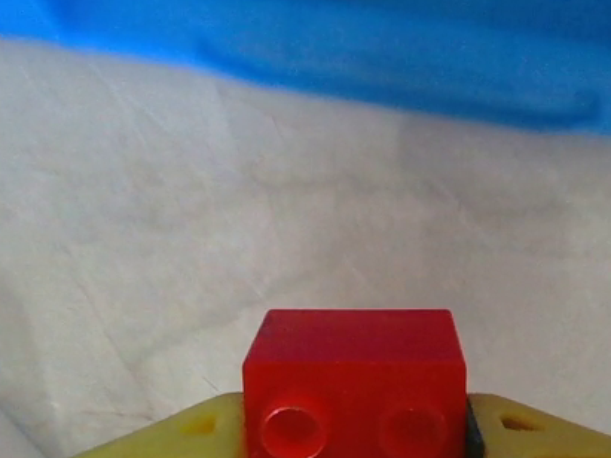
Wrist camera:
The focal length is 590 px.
Input: For the blue bin at (403, 73) and the surface at (88, 356), whose distance to the camera is larger?
Output: Between the surface at (88, 356) and the blue bin at (403, 73), the one that lies farther from the camera is the surface at (88, 356).
Input: Along the optical axis, what's the offset from the red lego at (356, 371) to the surface at (477, 183)? A rough figure will do.
Output: Taking the red lego at (356, 371) as the reference, the surface at (477, 183) is farther away by 0.08 m.
Input: Next: the surface at (308, 360) or the surface at (564, 333), which is closer to the camera?
Output: Of the surface at (308, 360) and the surface at (564, 333), the lower depth value goes to the surface at (308, 360).
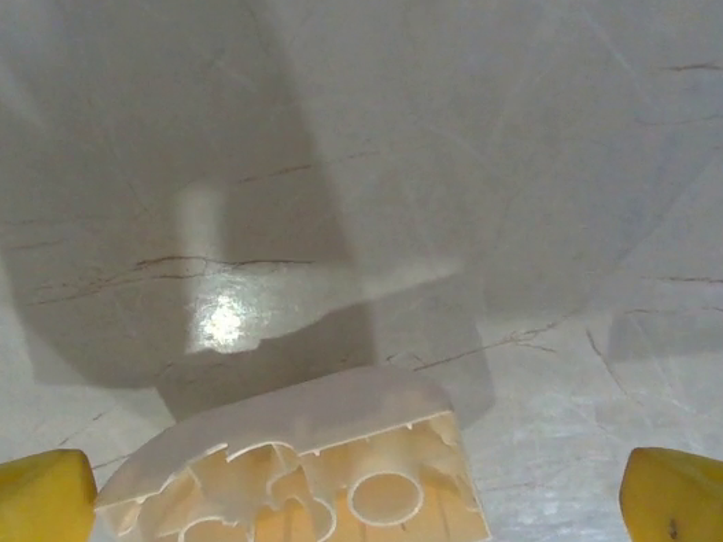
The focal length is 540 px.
Input: For the surface at (697, 516) and the surface at (58, 319), whose distance to the camera is larger?
Output: Between the surface at (58, 319) and the surface at (697, 516), the one that lies farther from the camera is the surface at (58, 319).
